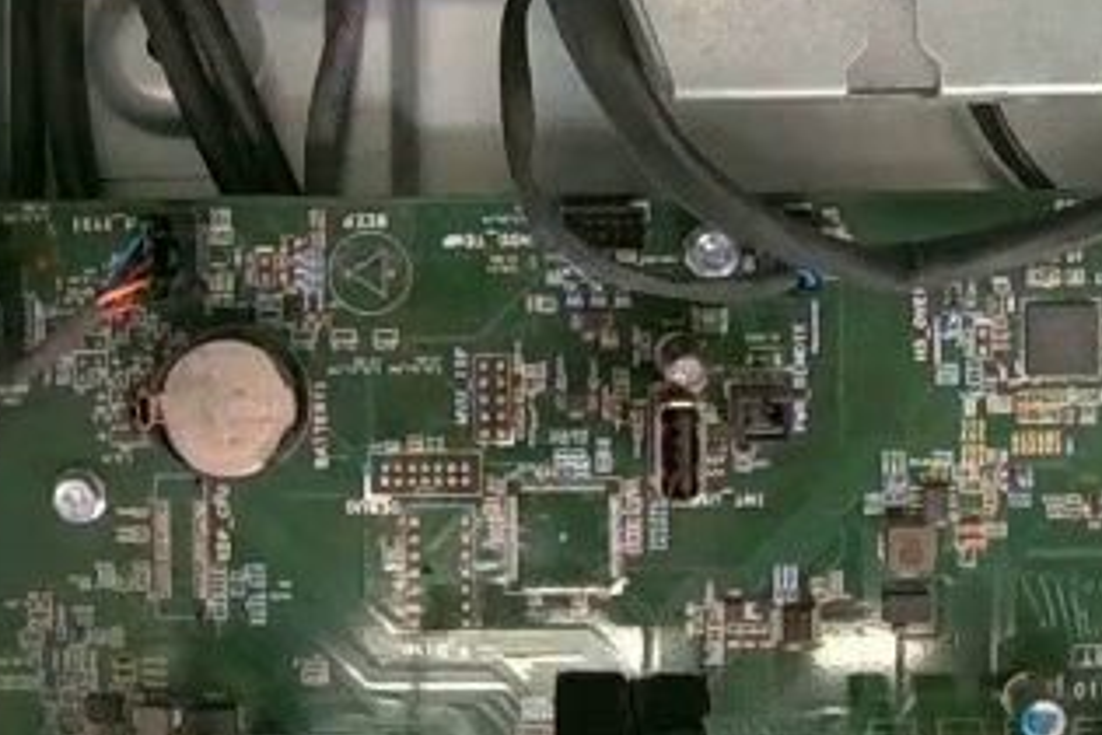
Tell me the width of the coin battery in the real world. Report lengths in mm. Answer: 21 mm
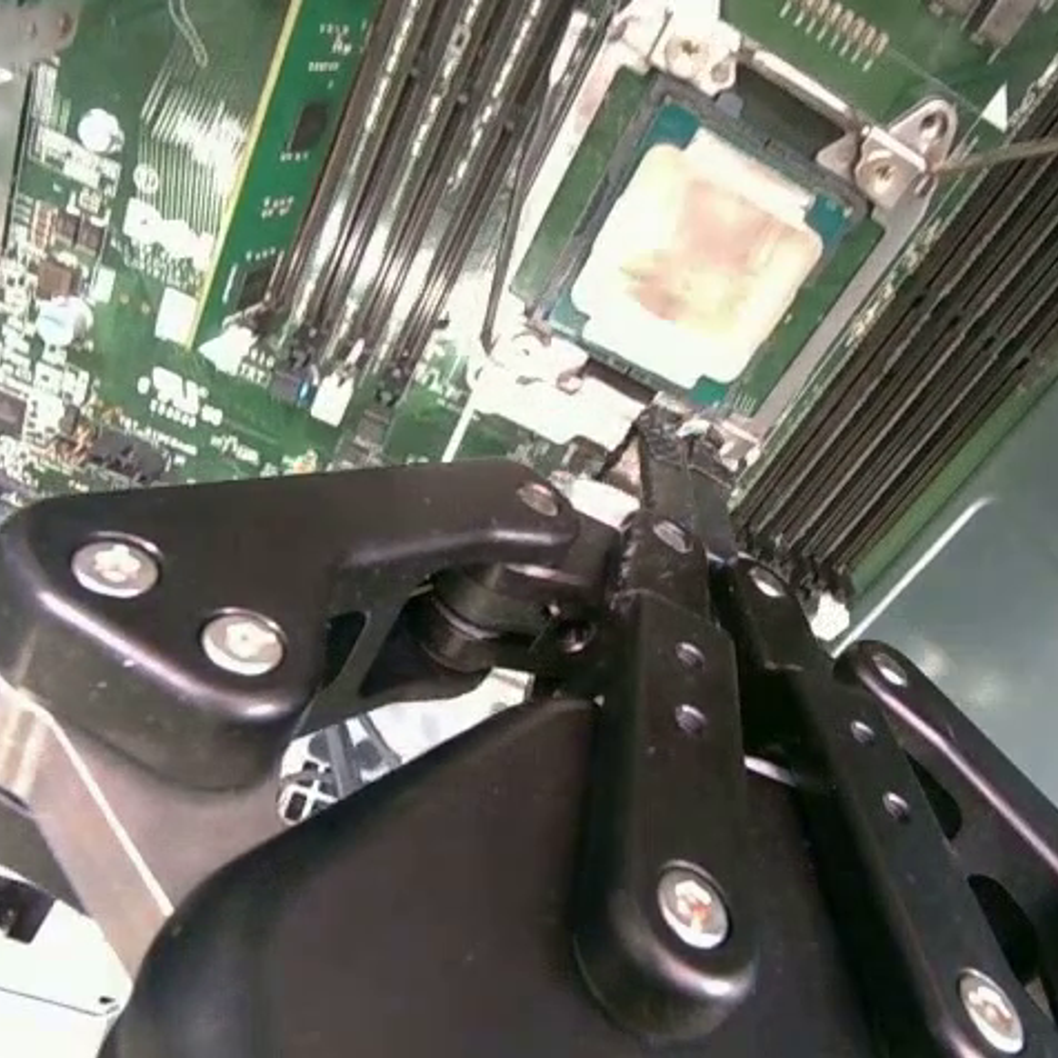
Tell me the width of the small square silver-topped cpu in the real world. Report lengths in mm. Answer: 43 mm
